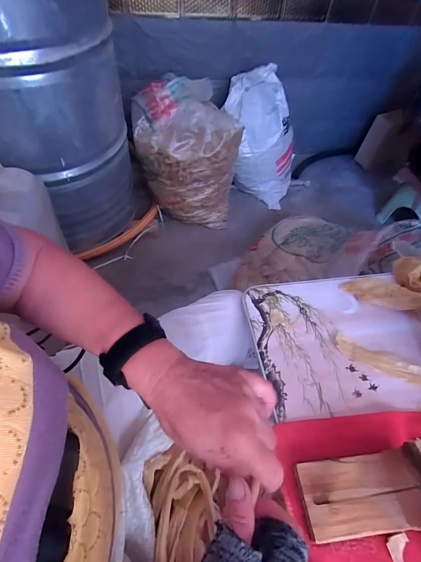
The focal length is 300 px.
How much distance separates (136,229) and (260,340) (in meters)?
0.982

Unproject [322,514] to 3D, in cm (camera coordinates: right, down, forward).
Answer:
(10.1, 21.2, 26.8)

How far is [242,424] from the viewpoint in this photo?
22.9cm

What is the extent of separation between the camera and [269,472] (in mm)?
224

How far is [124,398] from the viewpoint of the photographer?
408 mm

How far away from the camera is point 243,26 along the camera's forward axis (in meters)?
1.294

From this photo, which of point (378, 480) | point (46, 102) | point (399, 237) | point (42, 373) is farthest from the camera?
point (399, 237)

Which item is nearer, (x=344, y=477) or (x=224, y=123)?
(x=344, y=477)

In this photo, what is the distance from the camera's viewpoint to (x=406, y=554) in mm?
263

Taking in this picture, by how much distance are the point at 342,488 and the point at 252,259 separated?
742 millimetres

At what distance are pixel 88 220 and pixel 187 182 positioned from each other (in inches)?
15.75

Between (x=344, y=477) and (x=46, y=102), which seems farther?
(x=46, y=102)

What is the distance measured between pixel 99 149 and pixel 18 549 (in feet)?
3.232

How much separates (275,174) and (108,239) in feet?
2.722

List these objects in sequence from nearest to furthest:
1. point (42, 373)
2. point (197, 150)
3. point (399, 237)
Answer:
1. point (42, 373)
2. point (399, 237)
3. point (197, 150)

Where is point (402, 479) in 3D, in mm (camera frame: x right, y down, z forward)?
(173, 179, 265)

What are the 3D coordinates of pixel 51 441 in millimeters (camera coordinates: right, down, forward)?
(-103, 104, 192)

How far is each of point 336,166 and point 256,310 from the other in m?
1.591

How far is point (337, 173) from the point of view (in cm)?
166.1

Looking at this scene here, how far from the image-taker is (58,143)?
2.710 feet

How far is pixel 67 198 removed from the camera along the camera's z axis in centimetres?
96.7

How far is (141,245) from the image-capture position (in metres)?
1.231

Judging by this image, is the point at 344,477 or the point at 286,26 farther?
the point at 286,26
